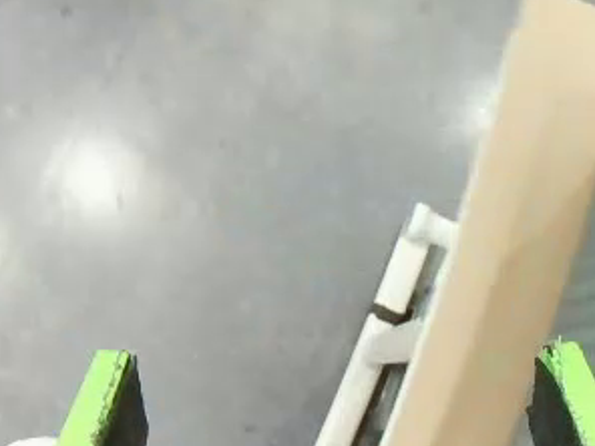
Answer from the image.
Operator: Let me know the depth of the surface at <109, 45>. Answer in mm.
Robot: 1393 mm
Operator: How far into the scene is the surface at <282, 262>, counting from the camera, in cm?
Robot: 133.0 cm
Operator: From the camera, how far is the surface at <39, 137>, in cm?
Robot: 135.0 cm
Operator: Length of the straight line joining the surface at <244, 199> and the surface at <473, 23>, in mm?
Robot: 603 mm
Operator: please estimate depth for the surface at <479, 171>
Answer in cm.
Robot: 48.0 cm
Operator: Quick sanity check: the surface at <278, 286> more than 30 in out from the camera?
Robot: Yes
